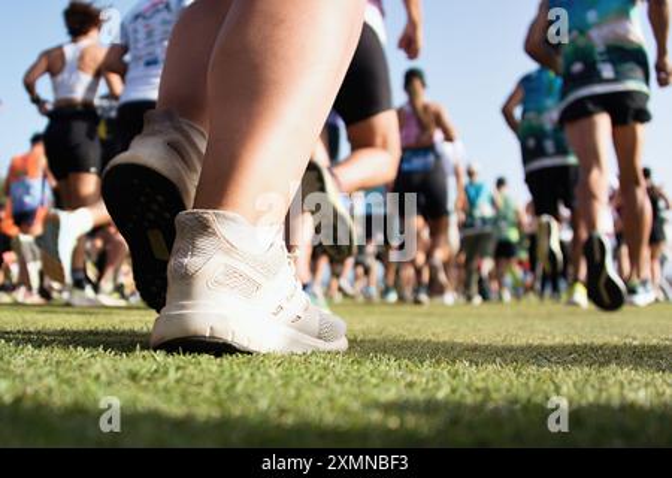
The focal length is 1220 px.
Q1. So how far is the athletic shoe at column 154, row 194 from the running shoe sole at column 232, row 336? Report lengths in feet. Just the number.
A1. 0.9

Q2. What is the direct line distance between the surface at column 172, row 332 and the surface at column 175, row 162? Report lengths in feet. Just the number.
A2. 0.9

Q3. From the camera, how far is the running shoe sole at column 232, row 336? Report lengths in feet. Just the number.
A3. 4.9

